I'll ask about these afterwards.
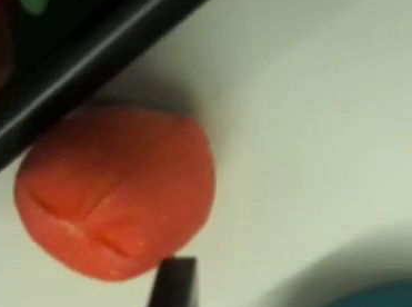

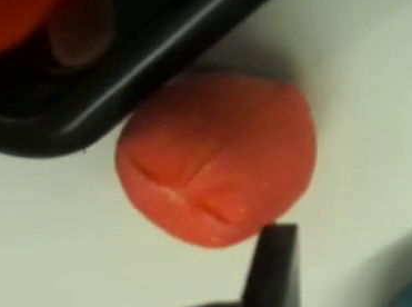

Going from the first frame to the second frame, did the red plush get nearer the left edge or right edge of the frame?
right edge
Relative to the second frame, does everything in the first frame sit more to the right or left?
left
